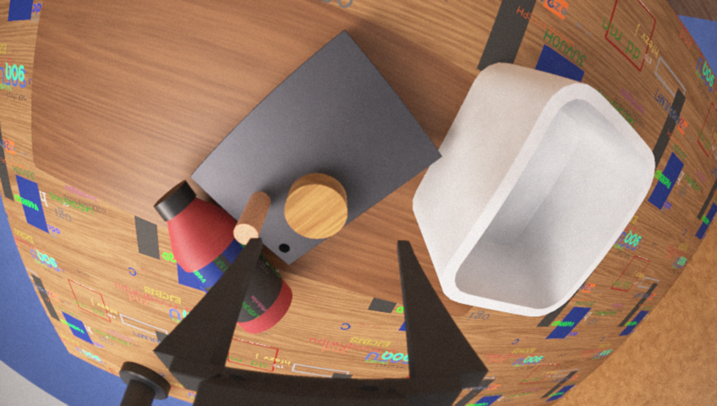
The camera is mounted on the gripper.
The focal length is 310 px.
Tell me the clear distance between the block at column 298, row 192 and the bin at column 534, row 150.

~0.8 cm.

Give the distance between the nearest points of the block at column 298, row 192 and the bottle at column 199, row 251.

~0.5 cm.

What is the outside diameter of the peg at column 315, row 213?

~3.7 cm.

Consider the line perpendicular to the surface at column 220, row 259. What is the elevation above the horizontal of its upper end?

~52 degrees.

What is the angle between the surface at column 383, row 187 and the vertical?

~90 degrees.

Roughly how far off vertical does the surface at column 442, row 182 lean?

~0 degrees.

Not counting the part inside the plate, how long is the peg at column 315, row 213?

~1.6 cm.

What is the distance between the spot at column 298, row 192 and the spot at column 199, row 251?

~7.8 cm.

